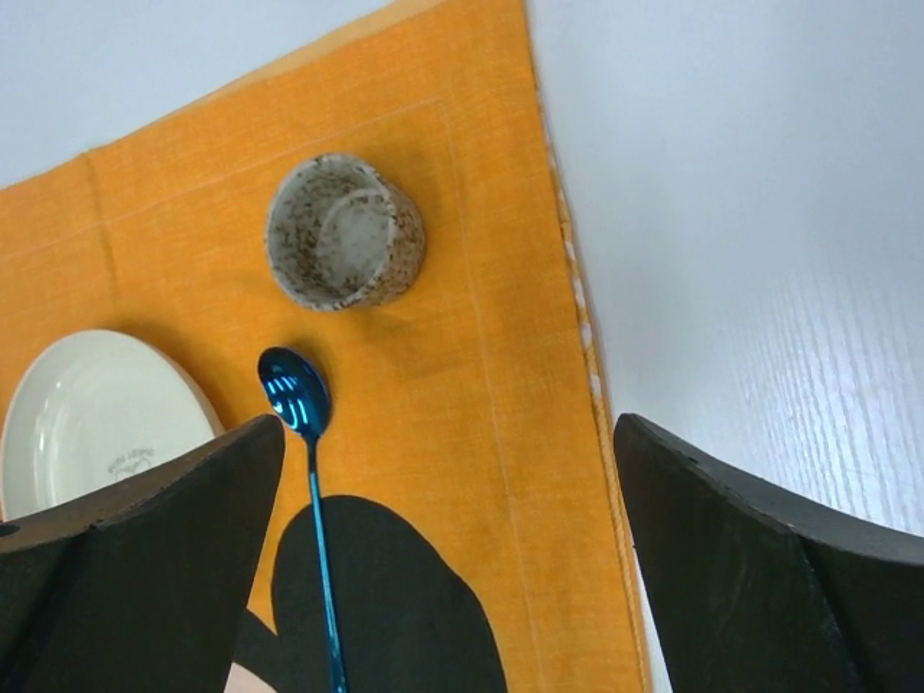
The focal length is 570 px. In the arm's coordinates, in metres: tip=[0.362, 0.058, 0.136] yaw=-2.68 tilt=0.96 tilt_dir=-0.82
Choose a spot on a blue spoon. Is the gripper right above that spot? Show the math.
Blue spoon: pixel (296, 390)
Going straight down, the gripper lands at: (549, 404)
Offset right in the image: about -0.126 m
Offset up in the image: about 0.005 m
Image right, in the arm's axes = (cos(yaw), sin(yaw)) = (cos(-2.68), sin(-2.68)) = (-0.895, -0.445)
Image up, in the arm's axes = (-sin(yaw), cos(yaw)) = (0.445, -0.895)
Move = offset right * image right + offset up * image up = -0.126 * (-0.895, -0.445) + 0.005 * (0.445, -0.895) = (0.115, 0.052) m
New position = tip + move = (0.362, 0.058) + (0.115, 0.052) = (0.477, 0.110) m
Distance to move = sqrt(0.115^2 + 0.052^2) = 0.126 m
Lined up (within 0.02 m)? 0.126 >= 0.02, so no
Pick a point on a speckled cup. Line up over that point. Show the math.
Speckled cup: pixel (344, 231)
Going straight down, the gripper lands at: (549, 404)
Offset right in the image: about -0.104 m
Offset up in the image: about 0.087 m
Image right, in the arm's axes = (cos(yaw), sin(yaw)) = (cos(-2.68), sin(-2.68)) = (-0.895, -0.445)
Image up, in the arm's axes = (-sin(yaw), cos(yaw)) = (0.445, -0.895)
Move = offset right * image right + offset up * image up = -0.104 * (-0.895, -0.445) + 0.087 * (0.445, -0.895) = (0.132, -0.032) m
New position = tip + move = (0.362, 0.058) + (0.132, -0.032) = (0.494, 0.026) m
Distance to move = sqrt(0.132^2 + (-0.032)^2) = 0.136 m
Lined up to begin with (within 0.02 m)? 0.136 >= 0.02, so no
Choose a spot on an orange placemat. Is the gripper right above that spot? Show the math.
Orange placemat: pixel (464, 429)
Going straight down, the gripper lands at: (549, 404)
Offset right in the image: about -0.041 m
Offset up in the image: about -0.013 m
Image right, in the arm's axes = (cos(yaw), sin(yaw)) = (cos(-2.68), sin(-2.68)) = (-0.895, -0.445)
Image up, in the arm's axes = (-sin(yaw), cos(yaw)) = (0.445, -0.895)
Move = offset right * image right + offset up * image up = -0.041 * (-0.895, -0.445) + (-0.013) * (0.445, -0.895) = (0.031, 0.030) m
New position = tip + move = (0.362, 0.058) + (0.031, 0.030) = (0.393, 0.088) m
Distance to move = sqrt(0.031^2 + 0.030^2) = 0.043 m
Lined up (within 0.02 m)? 0.043 >= 0.02, so no
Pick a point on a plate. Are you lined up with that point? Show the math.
Plate: pixel (104, 410)
Going straight down, the gripper lands at: (549, 404)
Offset right in the image: about -0.293 m
Offset up in the image: about -0.012 m
Image right, in the arm's axes = (cos(yaw), sin(yaw)) = (cos(-2.68), sin(-2.68)) = (-0.895, -0.445)
Image up, in the arm's axes = (-sin(yaw), cos(yaw)) = (0.445, -0.895)
Move = offset right * image right + offset up * image up = -0.293 * (-0.895, -0.445) + (-0.012) * (0.445, -0.895) = (0.257, 0.141) m
New position = tip + move = (0.362, 0.058) + (0.257, 0.141) = (0.619, 0.199) m
Distance to move = sqrt(0.257^2 + 0.141^2) = 0.293 m
Lined up (within 0.02 m)? 0.293 >= 0.02, so no
